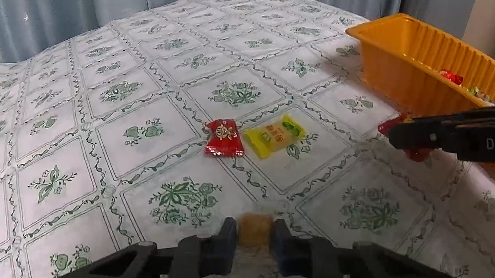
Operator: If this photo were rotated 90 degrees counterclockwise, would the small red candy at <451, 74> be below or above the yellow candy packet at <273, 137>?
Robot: Above.
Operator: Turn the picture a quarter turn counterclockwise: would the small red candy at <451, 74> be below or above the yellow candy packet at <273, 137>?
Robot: Above.
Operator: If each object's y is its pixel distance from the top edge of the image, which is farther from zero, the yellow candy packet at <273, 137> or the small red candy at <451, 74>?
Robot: The yellow candy packet.
